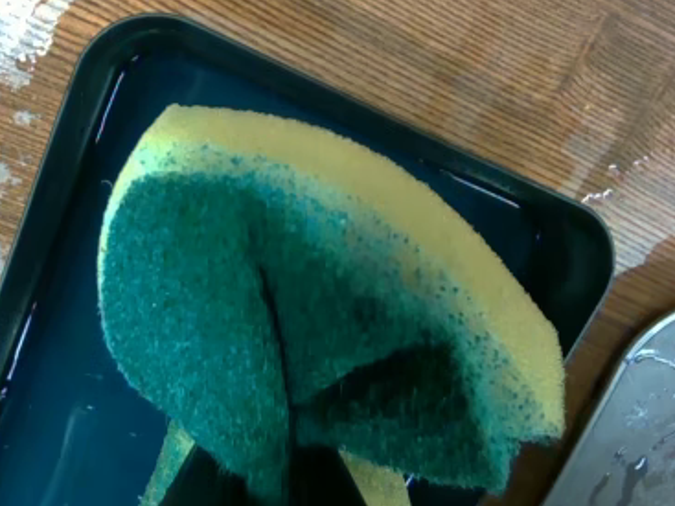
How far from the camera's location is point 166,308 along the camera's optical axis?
71 millimetres

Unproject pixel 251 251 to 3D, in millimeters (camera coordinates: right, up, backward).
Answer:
(-10, 0, -69)

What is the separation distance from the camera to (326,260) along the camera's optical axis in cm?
7.0

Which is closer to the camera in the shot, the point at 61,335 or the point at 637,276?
the point at 61,335

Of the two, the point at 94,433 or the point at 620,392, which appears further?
the point at 620,392

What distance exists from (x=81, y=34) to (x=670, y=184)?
0.770 ft

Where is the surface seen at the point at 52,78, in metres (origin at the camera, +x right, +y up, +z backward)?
(-0.099, 0.061, -0.195)

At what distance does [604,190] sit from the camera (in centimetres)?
25.1

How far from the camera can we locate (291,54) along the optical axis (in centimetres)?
21.1

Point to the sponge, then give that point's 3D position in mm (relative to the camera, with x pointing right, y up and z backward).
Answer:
(304, 322), at (-4, -8, -74)

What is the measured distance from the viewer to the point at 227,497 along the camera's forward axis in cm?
6.9

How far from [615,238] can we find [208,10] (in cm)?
18.5

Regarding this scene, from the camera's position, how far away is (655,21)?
23.5 cm

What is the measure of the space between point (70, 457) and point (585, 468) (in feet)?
0.744

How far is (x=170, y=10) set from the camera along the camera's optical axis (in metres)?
0.197

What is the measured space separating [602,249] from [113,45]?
171 millimetres

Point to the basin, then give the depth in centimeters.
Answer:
[43, 414], 22.6 centimeters

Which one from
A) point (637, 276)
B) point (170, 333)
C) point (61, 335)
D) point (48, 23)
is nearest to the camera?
point (170, 333)

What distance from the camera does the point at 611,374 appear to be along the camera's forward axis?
0.275 m
